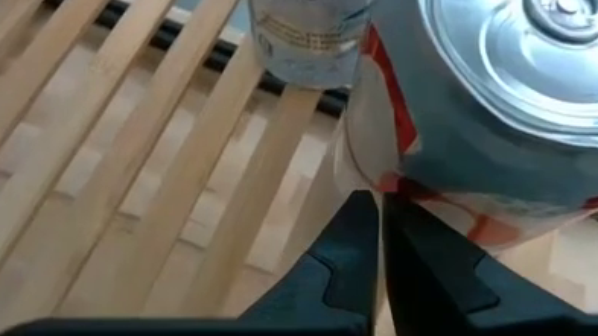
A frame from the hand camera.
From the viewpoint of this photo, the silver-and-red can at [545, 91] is 8.2 centimetres away.
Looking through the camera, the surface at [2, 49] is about 22.1 centimetres away.
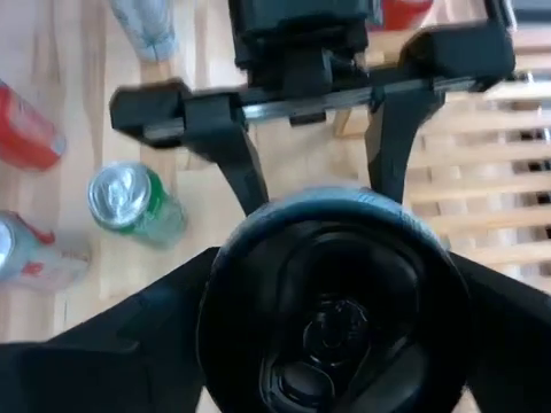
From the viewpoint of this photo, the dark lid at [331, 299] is 7.8 centimetres away.
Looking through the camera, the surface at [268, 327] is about 8.0 centimetres away.
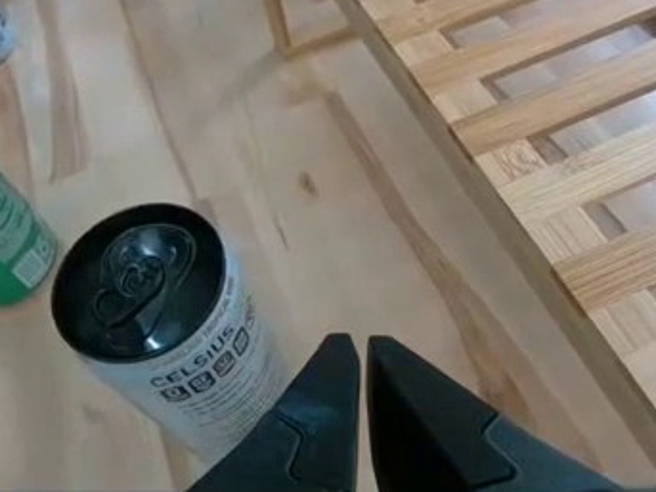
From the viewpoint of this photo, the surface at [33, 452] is 32.4 centimetres away.
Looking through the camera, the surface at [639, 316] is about 14.7 centimetres away.
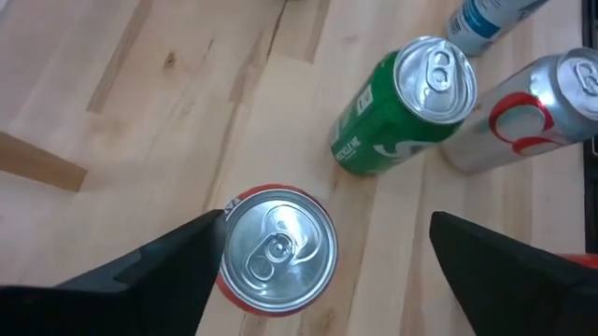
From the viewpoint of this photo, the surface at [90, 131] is 24.6 centimetres away.
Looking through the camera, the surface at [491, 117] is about 23.2 centimetres away.
